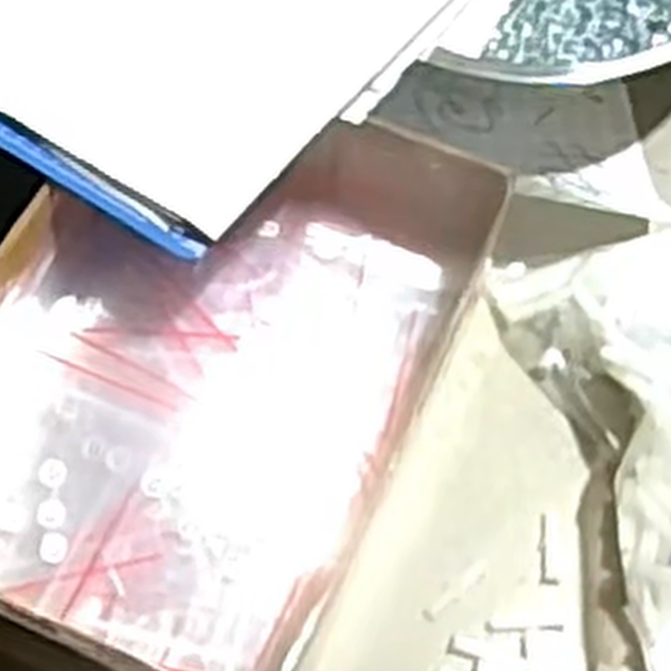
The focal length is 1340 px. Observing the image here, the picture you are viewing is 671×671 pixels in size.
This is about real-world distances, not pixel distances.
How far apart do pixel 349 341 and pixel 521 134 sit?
0.16m

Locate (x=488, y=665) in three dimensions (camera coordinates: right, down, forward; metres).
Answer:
(0.057, 0.124, 0.523)

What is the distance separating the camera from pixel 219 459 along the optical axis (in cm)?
53.4

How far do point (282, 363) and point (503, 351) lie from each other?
100mm

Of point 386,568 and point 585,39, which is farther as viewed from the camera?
point 585,39

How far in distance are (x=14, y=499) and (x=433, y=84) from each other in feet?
0.95

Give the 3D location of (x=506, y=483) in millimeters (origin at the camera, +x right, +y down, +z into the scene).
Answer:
(70, 60, 560)

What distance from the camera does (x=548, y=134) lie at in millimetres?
654

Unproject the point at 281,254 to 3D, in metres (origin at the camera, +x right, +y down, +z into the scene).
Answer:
(-0.024, -0.035, 0.581)

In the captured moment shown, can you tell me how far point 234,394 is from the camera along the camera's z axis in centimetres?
54.5

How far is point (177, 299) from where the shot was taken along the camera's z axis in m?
0.56

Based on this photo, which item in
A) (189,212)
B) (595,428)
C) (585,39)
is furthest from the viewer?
(585,39)

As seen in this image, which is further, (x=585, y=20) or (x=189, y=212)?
(x=585, y=20)

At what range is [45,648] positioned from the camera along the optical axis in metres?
0.46

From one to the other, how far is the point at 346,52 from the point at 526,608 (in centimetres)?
23.9

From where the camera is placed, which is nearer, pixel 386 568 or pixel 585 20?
pixel 386 568

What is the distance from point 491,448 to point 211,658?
145 mm

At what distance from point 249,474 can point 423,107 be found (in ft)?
0.73

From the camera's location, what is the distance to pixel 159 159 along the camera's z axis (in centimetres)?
53.8

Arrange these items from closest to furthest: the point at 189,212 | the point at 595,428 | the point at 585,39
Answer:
the point at 189,212
the point at 595,428
the point at 585,39

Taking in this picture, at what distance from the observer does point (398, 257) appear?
59.1cm

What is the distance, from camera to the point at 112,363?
0.55 m

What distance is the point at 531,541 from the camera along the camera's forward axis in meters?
0.55
